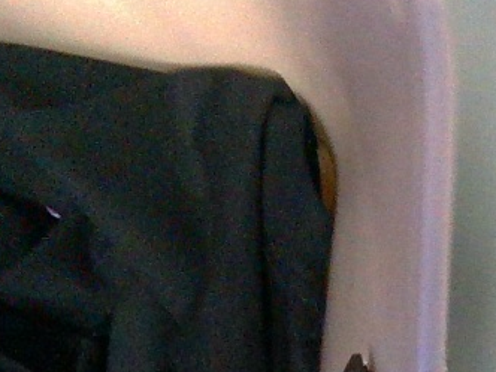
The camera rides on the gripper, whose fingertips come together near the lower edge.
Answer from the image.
In a straight line, how far is the garment @ column 84, row 242 from the fingertips? Give it in inches. -> 5.8
